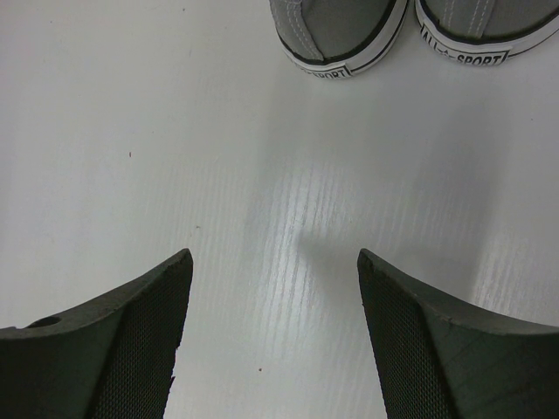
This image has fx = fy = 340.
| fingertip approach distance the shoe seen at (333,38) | 7 centimetres |
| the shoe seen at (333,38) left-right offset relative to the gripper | right 3 centimetres |
